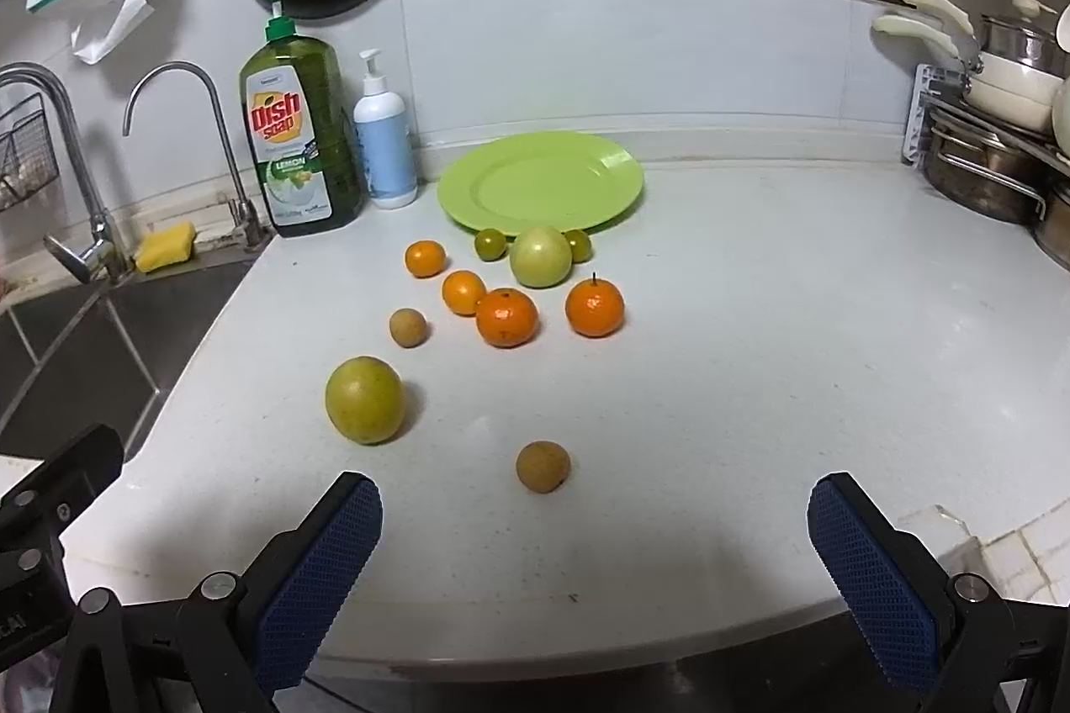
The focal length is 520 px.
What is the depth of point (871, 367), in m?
0.329
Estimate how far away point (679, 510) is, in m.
0.249
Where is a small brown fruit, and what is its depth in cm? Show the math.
Location: (542, 467)
Edge pixels: (523, 447), (561, 484)
Size in the image = sqrt((561 - 523)^2 + (484 - 447)^2) = 53 px
True size ≈ 2.7 cm
Distance = focal length * true size / size in the image = 520 * 2.7 / 53 = 26.5 cm
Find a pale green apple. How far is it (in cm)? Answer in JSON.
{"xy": [540, 256], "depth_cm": 39.7}
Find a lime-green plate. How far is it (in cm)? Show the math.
Location: (614, 164)
Edge pixels: (436, 191), (644, 176)
Size in the image = sqrt((644 - 436)^2 + (191 - 176)^2) = 209 px
True size ≈ 22.5 cm
Distance = focal length * true size / size in the image = 520 * 22.5 / 209 = 56.0 cm
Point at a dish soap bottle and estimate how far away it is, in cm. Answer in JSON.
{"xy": [300, 139], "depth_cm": 45.7}
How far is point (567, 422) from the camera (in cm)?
30.1
